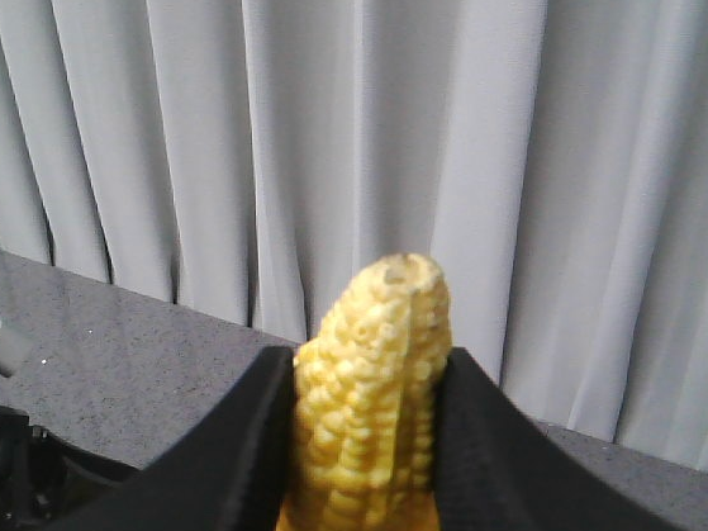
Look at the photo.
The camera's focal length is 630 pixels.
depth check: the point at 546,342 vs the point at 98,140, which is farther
The point at 98,140.

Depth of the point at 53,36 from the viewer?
0.812 meters.

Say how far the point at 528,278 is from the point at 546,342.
0.080 meters.

